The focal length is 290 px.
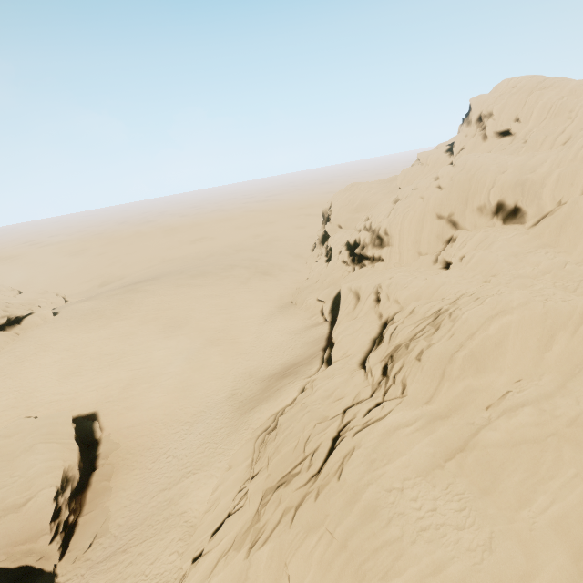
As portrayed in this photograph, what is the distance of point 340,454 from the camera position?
45.8ft

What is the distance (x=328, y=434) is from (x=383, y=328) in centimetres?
1066

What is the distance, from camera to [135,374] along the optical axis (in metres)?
32.2

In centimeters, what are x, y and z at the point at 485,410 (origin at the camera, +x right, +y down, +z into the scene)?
(925, 568, 1393)

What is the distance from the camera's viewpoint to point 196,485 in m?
22.1

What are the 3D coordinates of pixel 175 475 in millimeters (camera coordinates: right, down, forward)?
(-9270, 14723, 23266)

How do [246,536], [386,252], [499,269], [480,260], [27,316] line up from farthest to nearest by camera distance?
1. [27,316]
2. [386,252]
3. [480,260]
4. [499,269]
5. [246,536]

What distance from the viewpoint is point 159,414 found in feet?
94.1

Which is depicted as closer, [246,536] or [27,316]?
[246,536]

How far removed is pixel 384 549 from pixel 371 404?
6.44 meters

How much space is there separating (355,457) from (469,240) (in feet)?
75.2

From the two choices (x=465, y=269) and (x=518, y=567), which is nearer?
(x=518, y=567)

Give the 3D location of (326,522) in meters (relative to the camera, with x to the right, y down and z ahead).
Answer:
(1.47, 9.65, 12.18)

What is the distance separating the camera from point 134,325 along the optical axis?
39031 mm

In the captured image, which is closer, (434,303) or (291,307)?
(434,303)

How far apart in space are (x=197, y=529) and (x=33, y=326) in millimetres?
37863

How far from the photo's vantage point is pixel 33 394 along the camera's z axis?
29625 mm

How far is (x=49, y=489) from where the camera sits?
773 inches

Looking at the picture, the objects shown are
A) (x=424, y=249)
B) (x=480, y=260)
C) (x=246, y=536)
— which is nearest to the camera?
(x=246, y=536)

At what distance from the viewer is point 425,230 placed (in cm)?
3100

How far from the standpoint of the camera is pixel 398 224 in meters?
31.8

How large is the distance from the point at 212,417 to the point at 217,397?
8.83 ft

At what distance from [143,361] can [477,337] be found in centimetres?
3318
